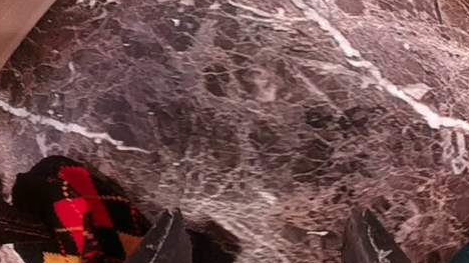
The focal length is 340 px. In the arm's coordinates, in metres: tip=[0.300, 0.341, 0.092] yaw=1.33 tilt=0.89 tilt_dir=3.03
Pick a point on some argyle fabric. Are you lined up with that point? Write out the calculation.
Argyle fabric: at (98, 226)
Going straight down, the gripper lands at: (295, 216)
Error right in the image ≈ -0.100 m
Error up in the image ≈ -0.010 m
Image right, in the arm's axes = (cos(yaw), sin(yaw)) = (cos(1.33), sin(1.33)) = (0.238, 0.971)
Image up, in the arm's axes = (-sin(yaw), cos(yaw)) = (-0.971, 0.238)
Move = error right × image right + error up × image up = -0.100 × (0.238, 0.971) + (-0.010) × (-0.971, 0.238) = (-0.014, -0.099) m
Target = tip + move = (0.300, 0.341) + (-0.014, -0.099) = (0.286, 0.242) m
Distance to move = √((-0.014)² + (-0.099)²) = 0.100 m
Lined up (within 0.02 m)? 0.100 ≥ 0.02, so no
